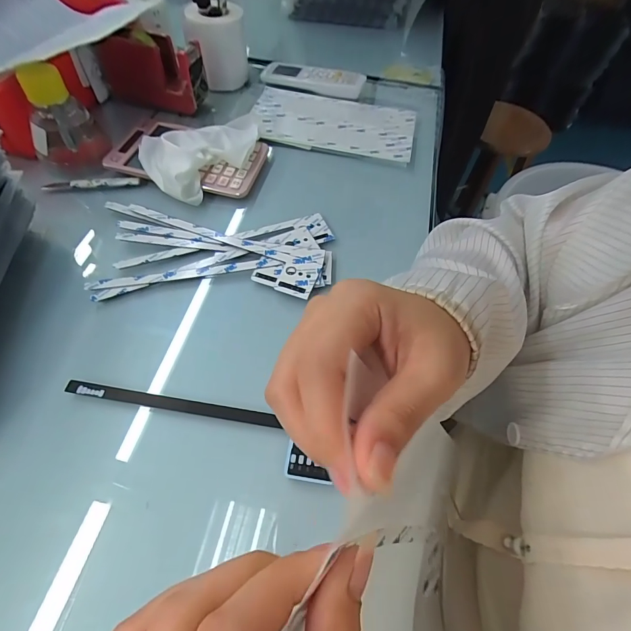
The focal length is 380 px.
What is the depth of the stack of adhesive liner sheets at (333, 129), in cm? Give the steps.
Edges: (251, 112), (413, 139)
True span ≈ 23.7 cm
Apparent span = √((413 - 251)² + (139 - 112)²) = 164 px
Depth = focal length · true span / apparent span = 380 · 23.7 / 164 = 54.9 cm
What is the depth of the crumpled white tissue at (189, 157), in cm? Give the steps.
Edges: (138, 159), (258, 135)
True span ≈ 15.0 cm
Apparent span = √((258 - 138)² + (159 - 135)²) = 122 px
Depth = focal length · true span / apparent span = 380 · 15.0 / 122 = 46.7 cm
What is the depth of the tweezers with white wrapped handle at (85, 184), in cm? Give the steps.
Edges: (42, 186), (141, 181)
True span ≈ 11.8 cm
Apparent span = √((141 - 42)² + (186 - 181)²) = 99 px
Depth = focal length · true span / apparent span = 380 · 11.8 / 99 = 45.3 cm
